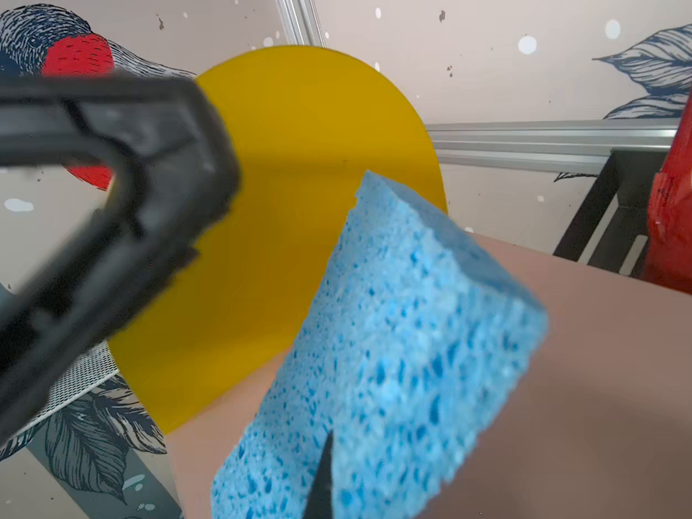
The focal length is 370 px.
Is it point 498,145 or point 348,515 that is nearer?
point 348,515

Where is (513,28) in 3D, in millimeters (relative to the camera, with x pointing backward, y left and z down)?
(-338, -160, -206)

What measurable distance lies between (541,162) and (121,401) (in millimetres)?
599

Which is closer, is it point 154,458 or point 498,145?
point 498,145

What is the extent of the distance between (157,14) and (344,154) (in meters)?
0.416

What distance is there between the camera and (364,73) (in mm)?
188

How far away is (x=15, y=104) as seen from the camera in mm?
47

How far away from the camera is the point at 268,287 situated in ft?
0.627

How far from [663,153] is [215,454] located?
315mm

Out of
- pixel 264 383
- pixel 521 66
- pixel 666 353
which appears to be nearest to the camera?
pixel 666 353

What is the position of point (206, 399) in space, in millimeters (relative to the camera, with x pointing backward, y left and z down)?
(-188, 68, 63)

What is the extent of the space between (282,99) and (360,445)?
148 mm

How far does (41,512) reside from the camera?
0.513 m

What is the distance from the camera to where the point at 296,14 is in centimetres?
51.5

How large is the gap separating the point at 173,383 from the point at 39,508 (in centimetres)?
52.5

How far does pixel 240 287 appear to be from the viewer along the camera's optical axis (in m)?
0.183

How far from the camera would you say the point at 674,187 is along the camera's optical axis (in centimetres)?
21.9

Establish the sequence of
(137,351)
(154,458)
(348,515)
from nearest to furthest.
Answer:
(348,515)
(137,351)
(154,458)

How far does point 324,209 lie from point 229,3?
44.4cm

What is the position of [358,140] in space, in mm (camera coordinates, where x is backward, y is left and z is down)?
(-196, -7, -60)

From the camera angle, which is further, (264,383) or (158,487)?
(158,487)

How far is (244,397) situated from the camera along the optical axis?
18.4 centimetres

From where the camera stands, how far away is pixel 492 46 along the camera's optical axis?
1.178 ft
